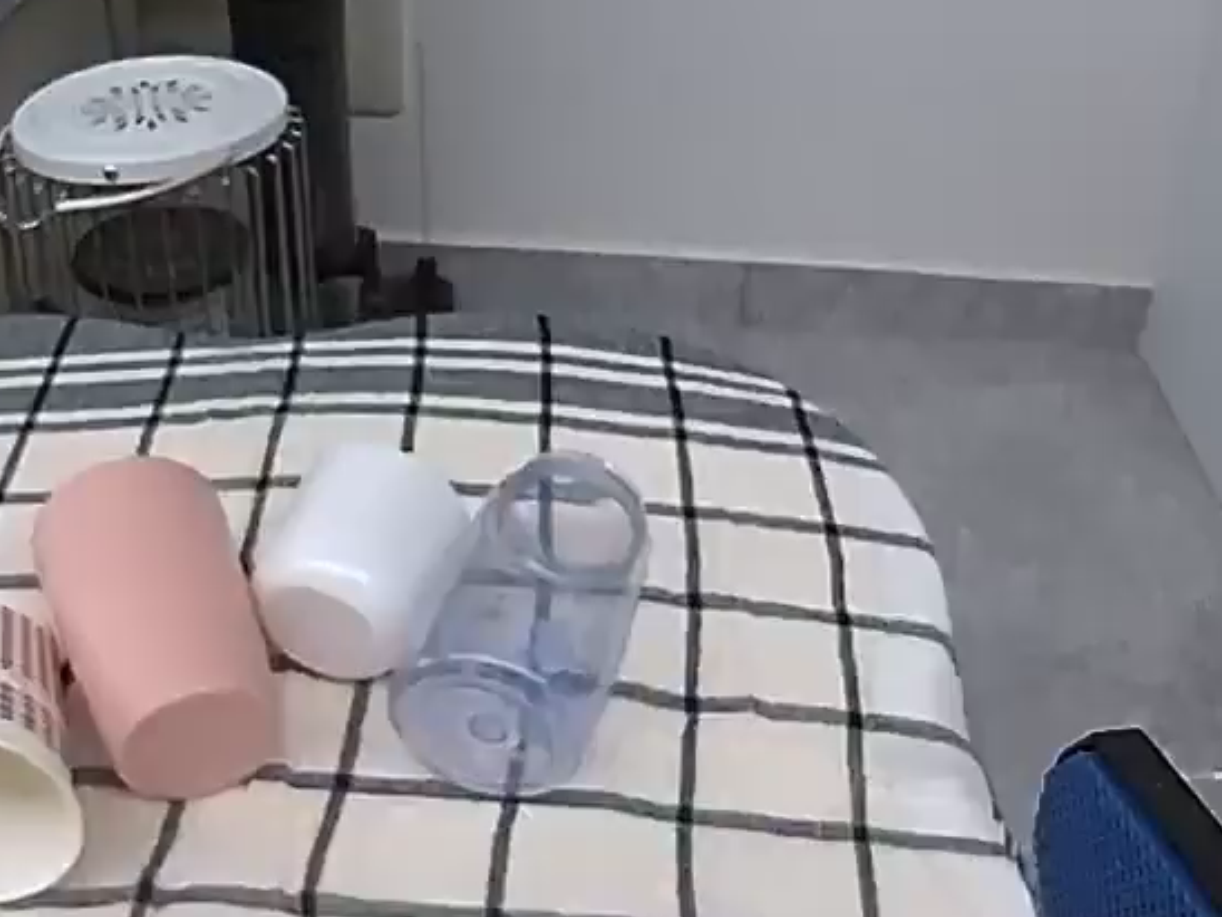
### Someone behind the camera is looking at the pink cup at (152, 607). Which way should they turn their head to see the white cup at (362, 556), left or right?
A: right B: left
A

### If a detector's box for the pink cup at (152, 607) landed squarely on the white cup at (362, 556), is the box displaced to the right or left of where it belongs?
A: right B: left
A

